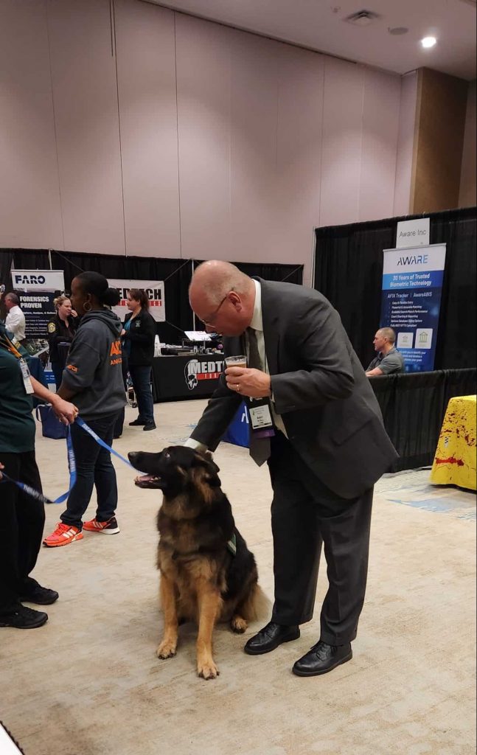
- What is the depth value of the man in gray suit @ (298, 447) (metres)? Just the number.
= 2.16
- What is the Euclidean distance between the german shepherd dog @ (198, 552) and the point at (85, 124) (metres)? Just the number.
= 1.67
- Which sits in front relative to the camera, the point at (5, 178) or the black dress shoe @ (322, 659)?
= point at (5, 178)
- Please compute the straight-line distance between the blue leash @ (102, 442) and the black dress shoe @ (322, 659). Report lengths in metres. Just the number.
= 1.25
